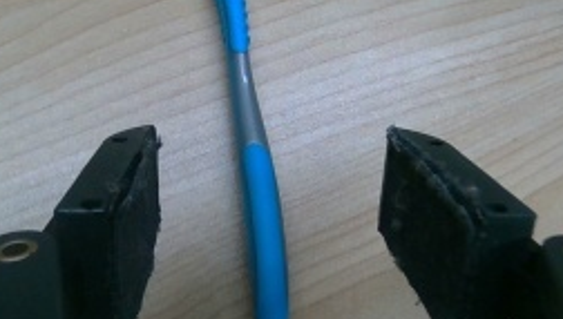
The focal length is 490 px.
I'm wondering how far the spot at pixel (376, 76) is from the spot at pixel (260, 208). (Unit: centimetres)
approx. 6.2 centimetres
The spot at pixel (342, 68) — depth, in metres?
approx. 0.158 metres
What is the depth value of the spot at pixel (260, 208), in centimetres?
approx. 12.7 centimetres
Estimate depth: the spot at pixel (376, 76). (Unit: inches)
approx. 6.2 inches
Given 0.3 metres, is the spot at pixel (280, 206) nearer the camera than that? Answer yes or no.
yes
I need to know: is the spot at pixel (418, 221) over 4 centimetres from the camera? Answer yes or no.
yes
